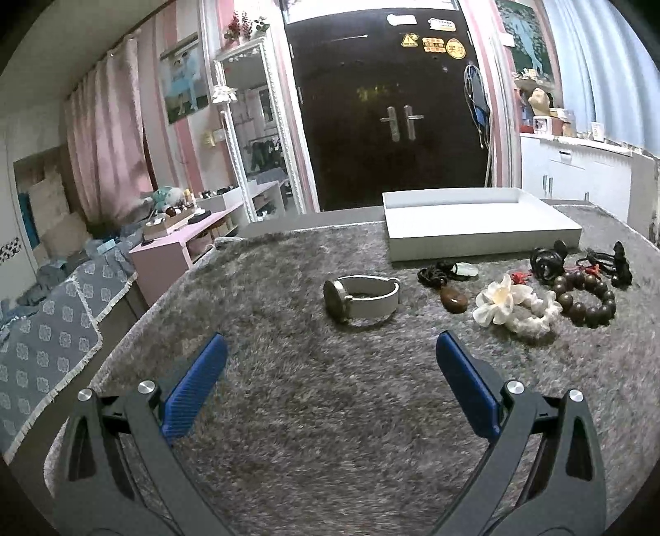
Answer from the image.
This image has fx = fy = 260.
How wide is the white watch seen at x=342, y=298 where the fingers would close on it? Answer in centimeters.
7.5cm
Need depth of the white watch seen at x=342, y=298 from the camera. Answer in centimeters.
23.4cm
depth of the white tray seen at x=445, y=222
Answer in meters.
0.418m
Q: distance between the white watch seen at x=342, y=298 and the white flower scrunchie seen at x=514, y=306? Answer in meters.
0.163m
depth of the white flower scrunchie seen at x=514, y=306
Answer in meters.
0.184m
